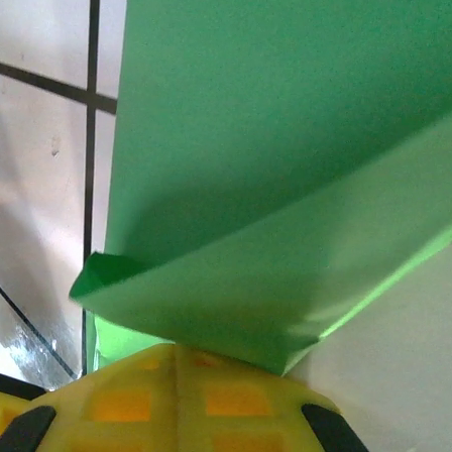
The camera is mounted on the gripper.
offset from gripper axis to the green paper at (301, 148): 1.8 centimeters right, then 5.5 centimeters up
